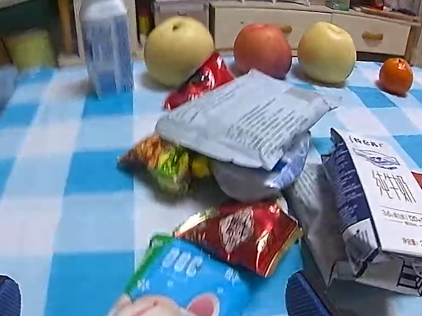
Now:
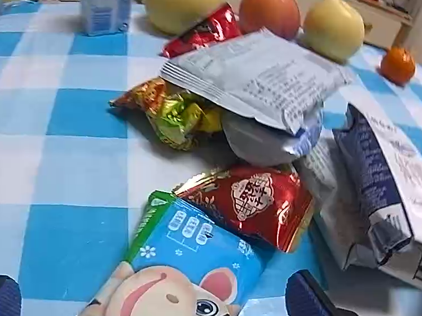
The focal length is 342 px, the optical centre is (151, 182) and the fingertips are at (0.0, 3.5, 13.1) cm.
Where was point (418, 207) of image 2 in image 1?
[392, 218]
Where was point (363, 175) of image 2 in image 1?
[338, 196]
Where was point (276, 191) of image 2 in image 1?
[256, 222]
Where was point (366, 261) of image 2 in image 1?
[346, 275]
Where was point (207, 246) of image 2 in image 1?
[196, 277]
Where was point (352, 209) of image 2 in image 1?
[336, 229]
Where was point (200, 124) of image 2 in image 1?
[192, 171]
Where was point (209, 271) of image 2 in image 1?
[195, 297]
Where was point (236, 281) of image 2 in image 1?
[218, 303]
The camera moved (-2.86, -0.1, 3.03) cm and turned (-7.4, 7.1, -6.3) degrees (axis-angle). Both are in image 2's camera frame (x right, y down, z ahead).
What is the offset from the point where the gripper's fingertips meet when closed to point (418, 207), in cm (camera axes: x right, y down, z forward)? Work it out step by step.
Same point in image 1: (392, 218)
Lens distortion: too large to triangulate
Estimated depth ≈ 13.1 cm
Right of the camera ≈ 13.3 cm
Down from the camera ≈ 1.3 cm
Offset = (right, down, depth) − fingertips = (13.3, 1.3, 13.1) − (0.0, 3.5, 13.1) = (13.3, -2.2, 0.0) cm
Is that point where the fingertips would close? no
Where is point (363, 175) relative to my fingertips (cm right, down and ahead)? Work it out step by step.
Same point in image 1: (338, 196)
Lens distortion: too large to triangulate
Estimated depth ≈ 16.0 cm
Right of the camera ≈ 11.5 cm
Down from the camera ≈ -0.4 cm
Offset = (right, down, depth) − fingertips = (11.5, -0.4, 16.0) − (0.0, 3.5, 13.1) = (11.5, -3.9, 2.9) cm
Is that point where the fingertips would close? no
